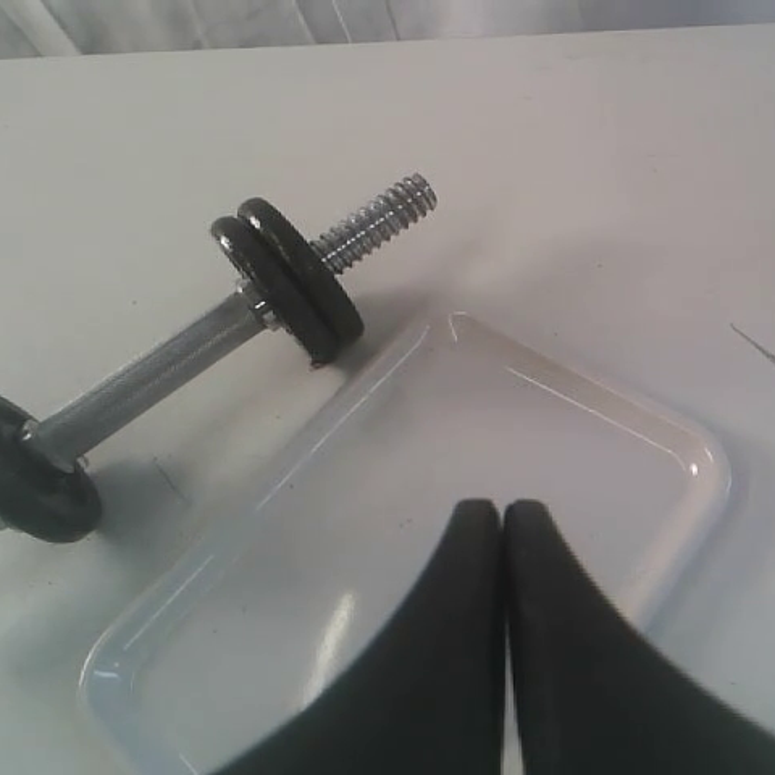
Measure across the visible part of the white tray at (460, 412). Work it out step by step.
Physical span ≈ 27.2 cm
Edges: (131, 609), (688, 420)
Span in pixels = √((688 - 131)² + (609 - 420)²) = 588 px
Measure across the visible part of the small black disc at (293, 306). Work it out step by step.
Physical span ≈ 8.7 cm
Edges: (221, 218), (335, 357)
Span in pixels = √((335 - 221)² + (357 - 218)²) = 180 px
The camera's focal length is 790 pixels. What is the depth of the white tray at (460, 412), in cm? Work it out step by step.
Distance from the camera = focal length · physical span / span in pixels = 790 · 27.2 / 588 = 36.5 cm
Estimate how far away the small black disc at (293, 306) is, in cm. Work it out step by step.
Distance from the camera = focal length · physical span / span in pixels = 790 · 8.7 / 180 = 38.2 cm
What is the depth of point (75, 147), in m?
0.637
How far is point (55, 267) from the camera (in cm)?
54.5
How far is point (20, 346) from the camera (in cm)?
50.1
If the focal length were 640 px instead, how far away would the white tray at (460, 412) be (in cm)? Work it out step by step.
Distance from the camera = focal length · physical span / span in pixels = 640 · 27.2 / 588 = 29.6 cm
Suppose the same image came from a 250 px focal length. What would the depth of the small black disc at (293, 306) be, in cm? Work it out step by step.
Distance from the camera = focal length · physical span / span in pixels = 250 · 8.7 / 180 = 12.1 cm
